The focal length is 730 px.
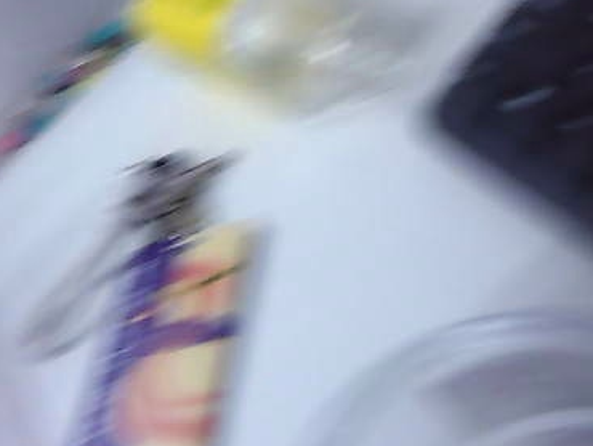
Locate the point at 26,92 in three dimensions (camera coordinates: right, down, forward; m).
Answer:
(-0.245, -0.119, 0.654)

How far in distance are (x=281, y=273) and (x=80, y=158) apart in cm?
19.7

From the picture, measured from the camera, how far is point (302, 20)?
29.9 cm

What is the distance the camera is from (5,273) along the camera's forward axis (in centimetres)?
40.6

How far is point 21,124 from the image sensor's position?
609 millimetres

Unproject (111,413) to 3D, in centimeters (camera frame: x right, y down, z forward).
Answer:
(-7.4, 7.5, 29.2)

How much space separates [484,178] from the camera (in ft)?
0.853

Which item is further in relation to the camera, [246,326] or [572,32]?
[246,326]

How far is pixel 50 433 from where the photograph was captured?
0.313 m

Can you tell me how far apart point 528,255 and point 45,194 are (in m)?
0.297

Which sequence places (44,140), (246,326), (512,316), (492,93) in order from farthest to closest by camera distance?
(44,140), (246,326), (492,93), (512,316)

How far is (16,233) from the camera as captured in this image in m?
0.424

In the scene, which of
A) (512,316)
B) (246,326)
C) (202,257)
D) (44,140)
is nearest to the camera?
(512,316)

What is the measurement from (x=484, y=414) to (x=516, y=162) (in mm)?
78

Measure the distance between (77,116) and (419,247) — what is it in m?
0.286

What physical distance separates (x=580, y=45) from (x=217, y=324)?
164 mm

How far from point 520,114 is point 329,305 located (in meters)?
0.094

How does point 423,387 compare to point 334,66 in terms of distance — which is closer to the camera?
point 423,387

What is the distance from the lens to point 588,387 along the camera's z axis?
8.01 inches

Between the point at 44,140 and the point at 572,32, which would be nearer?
the point at 572,32

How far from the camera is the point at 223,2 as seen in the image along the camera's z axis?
315 mm

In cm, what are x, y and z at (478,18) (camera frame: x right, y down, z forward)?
(7.8, -8.7, 31.0)

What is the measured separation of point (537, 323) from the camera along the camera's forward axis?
0.726 feet
